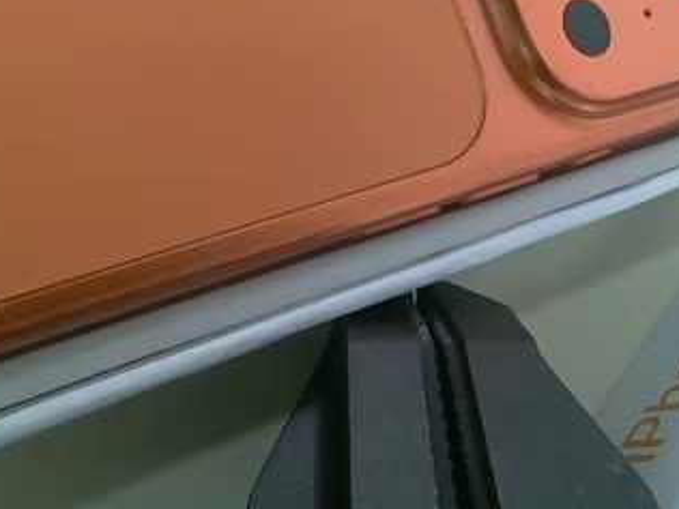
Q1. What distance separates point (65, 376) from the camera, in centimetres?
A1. 7.3 cm.

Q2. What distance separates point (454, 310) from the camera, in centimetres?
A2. 8.7 cm.

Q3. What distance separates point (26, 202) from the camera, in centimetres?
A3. 7.0 cm.

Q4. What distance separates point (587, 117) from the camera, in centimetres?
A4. 9.4 cm.

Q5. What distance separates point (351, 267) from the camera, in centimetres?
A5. 8.0 cm.

